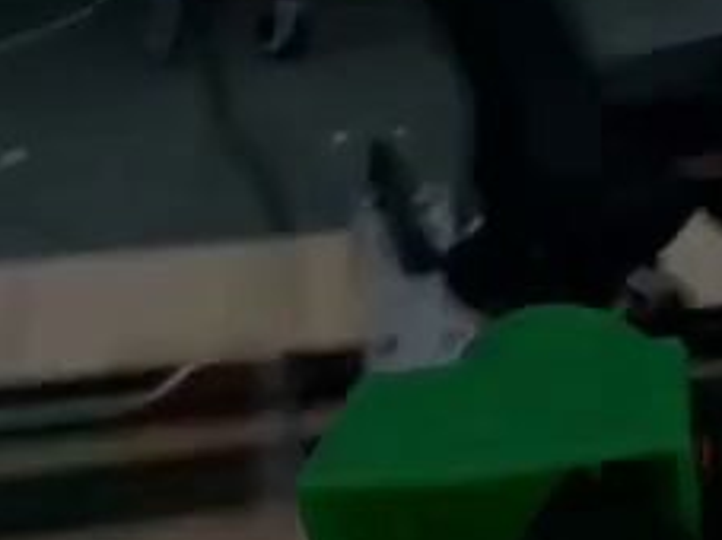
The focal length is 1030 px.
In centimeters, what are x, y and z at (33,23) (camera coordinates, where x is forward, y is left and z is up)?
(278.8, 77.7, 60.5)

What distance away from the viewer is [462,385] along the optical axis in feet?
0.349

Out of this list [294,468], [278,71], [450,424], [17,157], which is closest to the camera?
[450,424]

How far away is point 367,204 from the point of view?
59.1 centimetres

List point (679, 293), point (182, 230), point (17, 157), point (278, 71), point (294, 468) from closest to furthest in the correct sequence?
1. point (294, 468)
2. point (679, 293)
3. point (182, 230)
4. point (17, 157)
5. point (278, 71)

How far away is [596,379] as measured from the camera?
0.102 meters

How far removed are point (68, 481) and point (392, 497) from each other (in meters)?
0.408

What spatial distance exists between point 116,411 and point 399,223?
16.8cm

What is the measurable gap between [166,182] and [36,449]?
1.764 metres

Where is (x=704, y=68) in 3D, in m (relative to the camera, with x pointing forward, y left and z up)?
(0.199, -0.068, 0.041)

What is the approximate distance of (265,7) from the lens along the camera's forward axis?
276.6 centimetres

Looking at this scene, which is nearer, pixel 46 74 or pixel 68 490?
pixel 68 490

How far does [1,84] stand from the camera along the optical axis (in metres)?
2.575

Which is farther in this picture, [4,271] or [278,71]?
[278,71]

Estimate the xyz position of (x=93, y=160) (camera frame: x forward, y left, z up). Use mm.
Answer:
(2300, 527, 224)

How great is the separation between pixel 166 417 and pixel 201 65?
2.173 m

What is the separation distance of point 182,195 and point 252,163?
16.1 centimetres

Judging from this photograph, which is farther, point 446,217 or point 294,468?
point 446,217

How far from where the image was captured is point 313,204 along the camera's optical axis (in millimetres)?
2117

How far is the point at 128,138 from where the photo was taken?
2354mm

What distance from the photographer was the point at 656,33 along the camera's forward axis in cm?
246.3

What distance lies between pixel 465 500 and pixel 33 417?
17.26 inches

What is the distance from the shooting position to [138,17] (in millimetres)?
2783
